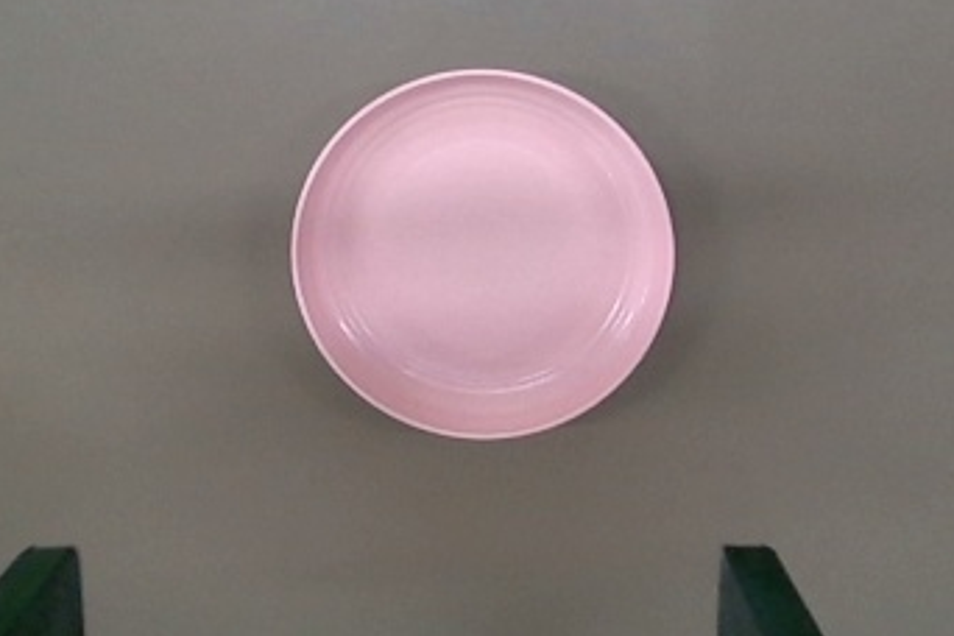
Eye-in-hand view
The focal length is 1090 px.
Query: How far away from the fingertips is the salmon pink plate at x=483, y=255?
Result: about 42.0 centimeters
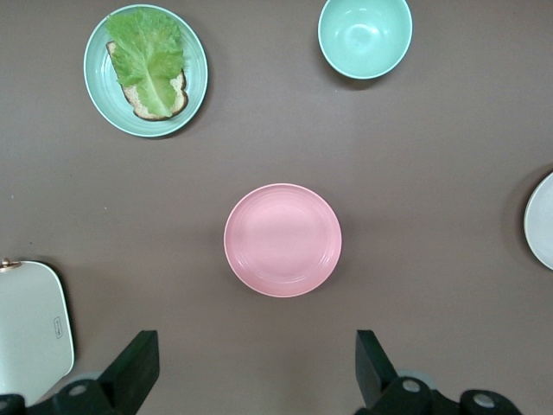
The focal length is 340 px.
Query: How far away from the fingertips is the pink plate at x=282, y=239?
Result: about 42.3 centimeters
